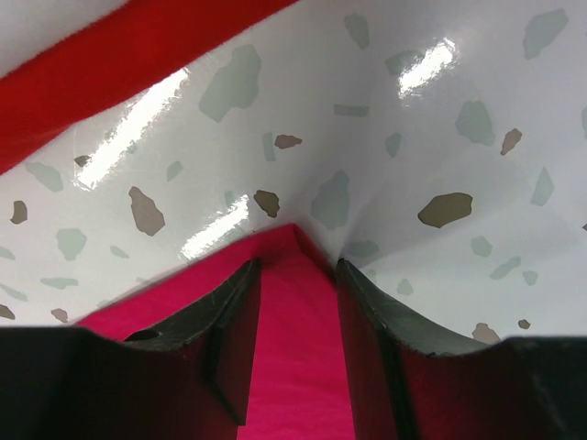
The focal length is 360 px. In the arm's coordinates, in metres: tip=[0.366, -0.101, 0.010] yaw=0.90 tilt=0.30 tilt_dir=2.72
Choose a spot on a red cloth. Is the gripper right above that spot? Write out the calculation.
Red cloth: pixel (300, 401)
Spot straight below the gripper: (297, 267)
Offset right in the picture ≈ 0.001 m
Offset up in the picture ≈ -0.107 m
Picture right, in the arm's axes = (cos(yaw), sin(yaw)) = (cos(0.90), sin(0.90)) = (0.622, 0.783)
Picture up, in the arm's axes = (-sin(yaw), cos(yaw)) = (-0.783, 0.622)
Move = offset right · picture right + offset up · picture up = 0.001 · (0.622, 0.783) + (-0.107) · (-0.783, 0.622) = (0.084, -0.066) m
Goal = tip + move = (0.366, -0.101) + (0.084, -0.066) = (0.450, -0.167) m
Length of the move = √(0.084² + (-0.066)²) = 0.107 m
Lined up (within 0.02 m)? 0.107 ≥ 0.02, so no
